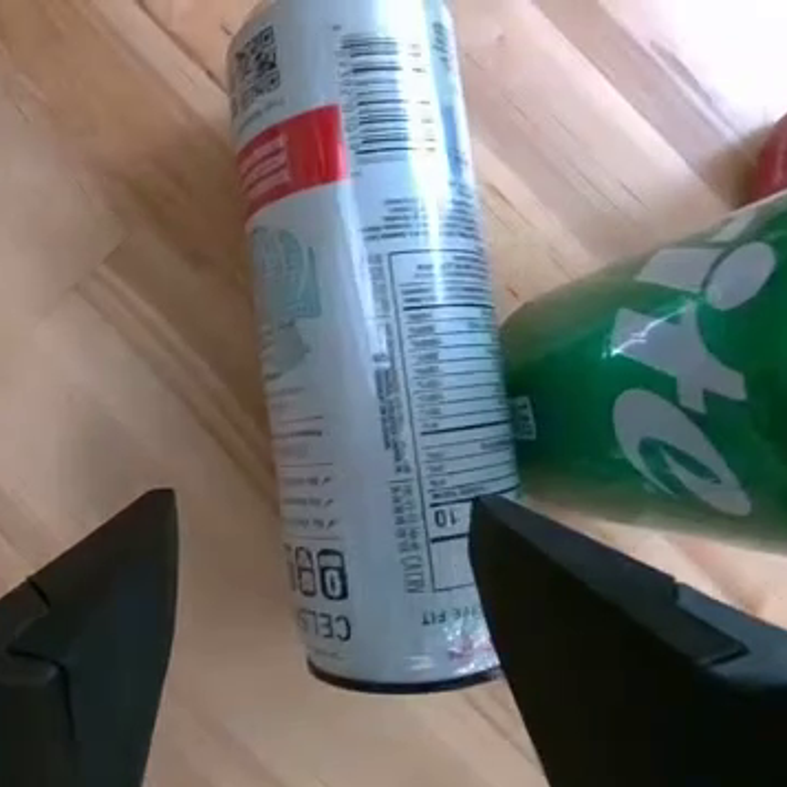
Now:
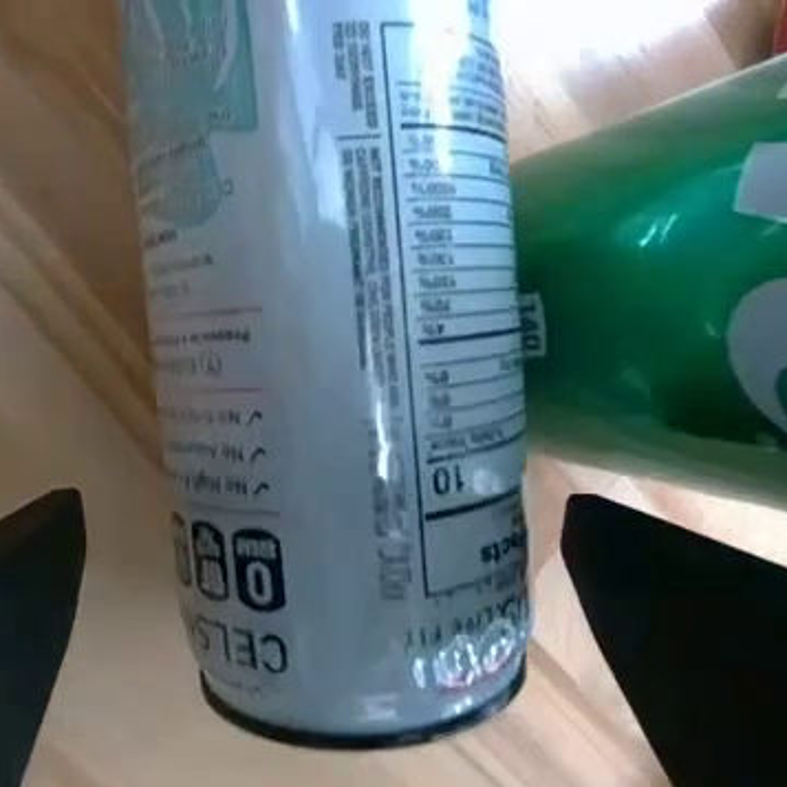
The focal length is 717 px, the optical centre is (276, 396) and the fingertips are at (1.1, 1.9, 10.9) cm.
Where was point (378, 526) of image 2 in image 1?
[401, 545]
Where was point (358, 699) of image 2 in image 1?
[396, 658]
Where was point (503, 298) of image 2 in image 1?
[483, 404]
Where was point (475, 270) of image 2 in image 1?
[457, 388]
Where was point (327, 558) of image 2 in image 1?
[371, 565]
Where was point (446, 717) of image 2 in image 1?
[457, 675]
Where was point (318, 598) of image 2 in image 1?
[366, 590]
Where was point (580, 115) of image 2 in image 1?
[587, 253]
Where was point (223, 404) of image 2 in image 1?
[309, 473]
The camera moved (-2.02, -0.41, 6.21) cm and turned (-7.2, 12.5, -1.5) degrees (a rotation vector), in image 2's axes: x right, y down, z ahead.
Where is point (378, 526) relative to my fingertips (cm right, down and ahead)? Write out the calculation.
Match in image 1: (401, 545)
Lens distortion: small
Corrected for the turn = (401, 545) rotated by (7.2, -12.5, 1.5) degrees = (240, 452)
Disparity in x = 240 − 378 = -138 px
Pixels from centre = 240 − 276 = -36 px
Depth = (focal length × move right − pixels from centre × move ahead) / disparity = (717 × (-2.02) − (-36) × 6.21) / (-138) = (-1448.34 − (-223.56)) / (-138) = -1224.78 / (-138) = 8.9 cm
Right of the camera = (x − centre x) × depth / focal length = (378 − 276) × 8.9 / 717 = 1.3 cm
Down from the camera = (y − centre y) × depth / focal length = (526 − 396) × 8.9 / 717 = 1.6 cm
From the fingertips = (right, down, depth) − fingertips = (1.3, 1.6, 8.9) − (1.1, 1.9, 10.9) = (0.2, -0.3, -2.0) cm
Between the fingers? yes
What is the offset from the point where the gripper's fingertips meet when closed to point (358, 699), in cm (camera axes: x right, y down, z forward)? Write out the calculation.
Match in image 1: (396, 658)
Lens distortion: small
Corrected for the turn = (396, 658) rotated by (7.2, -12.5, 1.5) degrees = (231, 558)
Disparity in y = 558 − 699 = -141 px
Pixels from centre = 558 − 396 = 162 px
Depth = (focal length × move down − pixels from centre × move ahead) / disparity = (717 × (-0.41) − 162 × 6.21) / (-141) = (-293.97 − 1006.02) / (-141) = -1299.99 / (-141) = 9.2 cm
Right of the camera = (x − centre x) × depth / focal length = (358 − 276) × 9.2 / 717 = 1.1 cm
Down from the camera = (y − centre y) × depth / focal length = (699 − 396) × 9.2 / 717 = 3.9 cm
From the fingertips = (right, down, depth) − fingertips = (1.1, 3.9, 9.2) − (1.1, 1.9, 10.9) = (0.0, 2.0, -1.7) cm
Between the fingers? maybe
